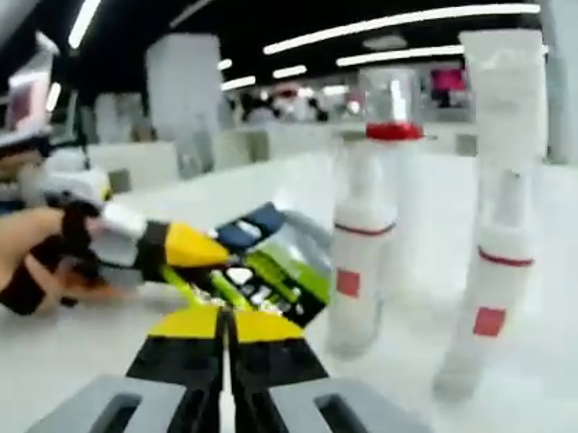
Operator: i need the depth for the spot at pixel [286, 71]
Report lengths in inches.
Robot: 184.9
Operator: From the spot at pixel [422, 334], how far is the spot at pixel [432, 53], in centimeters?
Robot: 501.3
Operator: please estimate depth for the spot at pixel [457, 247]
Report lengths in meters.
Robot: 0.278
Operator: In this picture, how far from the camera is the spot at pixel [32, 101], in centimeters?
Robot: 55.0
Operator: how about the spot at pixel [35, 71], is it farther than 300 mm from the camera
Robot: yes
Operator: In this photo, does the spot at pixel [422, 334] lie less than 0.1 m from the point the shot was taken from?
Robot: no
